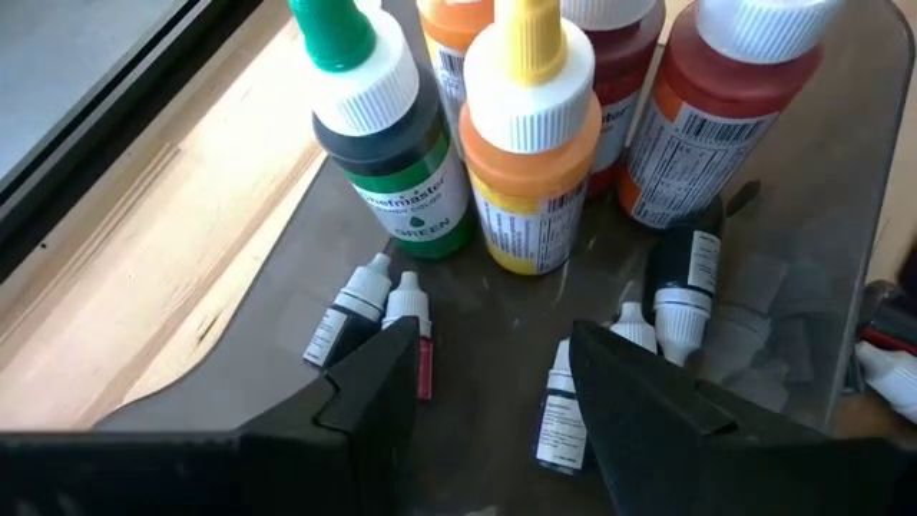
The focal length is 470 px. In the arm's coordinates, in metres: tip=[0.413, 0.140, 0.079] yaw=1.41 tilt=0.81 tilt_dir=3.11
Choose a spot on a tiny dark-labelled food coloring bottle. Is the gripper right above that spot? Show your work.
Tiny dark-labelled food coloring bottle: at (348, 327)
Going straight down, the gripper lands at: (514, 391)
Error right in the picture ~ -0.057 m
Error up in the picture ~ 0.020 m
Picture right, in the arm's axes = (cos(yaw), sin(yaw)) = (cos(1.41), sin(1.41)) = (0.160, 0.987)
Picture up, in the arm's axes = (-sin(yaw), cos(yaw)) = (-0.987, 0.160)
Move = error right * picture right + error up * picture up = -0.057 * (0.160, 0.987) + 0.020 * (-0.987, 0.160) = (-0.029, -0.053) m
Target = tip + move = (0.413, 0.140) + (-0.029, -0.053) = (0.384, 0.087) m
Distance to move = sqrt((-0.029)**2 + (-0.053)**2) = 0.060 m
Lined up (within 0.02 m)? 0.060 >= 0.02, so no
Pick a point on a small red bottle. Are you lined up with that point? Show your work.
Small red bottle: at (742, 50)
Going straight down, the gripper lands at: (514, 391)
Error right in the picture ~ 0.055 m
Error up in the picture ~ 0.055 m
Picture right, in the arm's axes = (cos(yaw), sin(yaw)) = (cos(1.41), sin(1.41)) = (0.160, 0.987)
Picture up, in the arm's axes = (-sin(yaw), cos(yaw)) = (-0.987, 0.160)
Move = error right * picture right + error up * picture up = 0.055 * (0.160, 0.987) + 0.055 * (-0.987, 0.160) = (-0.045, 0.063) m
Target = tip + move = (0.413, 0.140) + (-0.045, 0.063) = (0.368, 0.203) m
Distance to move = sqrt((-0.045)**2 + 0.063**2) = 0.077 m
Lined up (within 0.02 m)? 0.077 >= 0.02, so no
